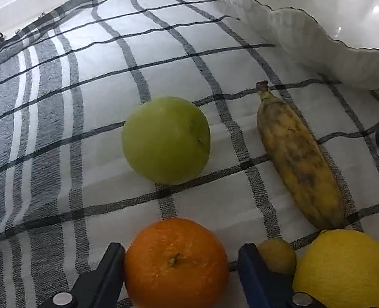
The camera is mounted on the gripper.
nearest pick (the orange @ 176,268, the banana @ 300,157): The orange.
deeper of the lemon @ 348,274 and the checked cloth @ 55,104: The checked cloth.
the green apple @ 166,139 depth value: 125 mm.
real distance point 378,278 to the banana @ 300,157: 78 mm.
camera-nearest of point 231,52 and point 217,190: Point 217,190.
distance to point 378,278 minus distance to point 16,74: -158 mm.
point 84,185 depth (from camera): 156 mm.
